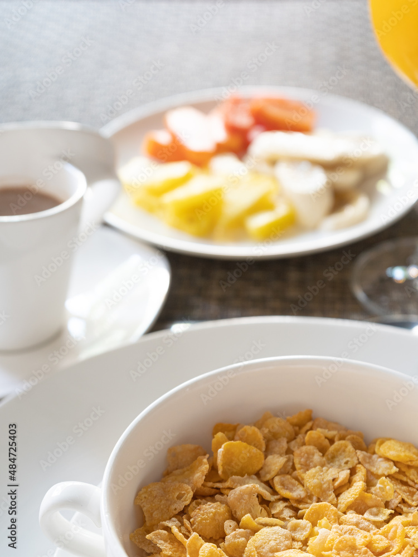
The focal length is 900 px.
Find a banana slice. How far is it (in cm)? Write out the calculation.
Position in the image: (321, 150)
Edges: (251, 143), (387, 157)
Span in the image = sqrt((387 - 251)^2 + (157 - 143)^2) = 137 px
Real span ≈ 8.8 cm
Distance = focal length * real span / span in the image = 900 * 8.8 / 137 = 57.8 cm
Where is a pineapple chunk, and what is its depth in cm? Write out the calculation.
Position in the image: (152, 180)
Edges: (124, 186), (195, 170)
Span in the image = sqrt((195 - 124)^2 + (186 - 170)^2) = 73 px
Real span ≈ 4.7 cm
Distance = focal length * real span / span in the image = 900 * 4.7 / 73 = 57.9 cm
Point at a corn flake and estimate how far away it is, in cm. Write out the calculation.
Position in the image: (163, 501)
Edges: (135, 504), (192, 491)
Span in the image = sqrt((192 - 135)^2 + (504 - 491)^2) = 58 px
Real span ≈ 2.2 cm
Distance = focal length * real span / span in the image = 900 * 2.2 / 58 = 34.1 cm
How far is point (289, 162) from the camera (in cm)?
57.2
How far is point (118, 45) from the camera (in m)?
0.762
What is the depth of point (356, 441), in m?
0.359
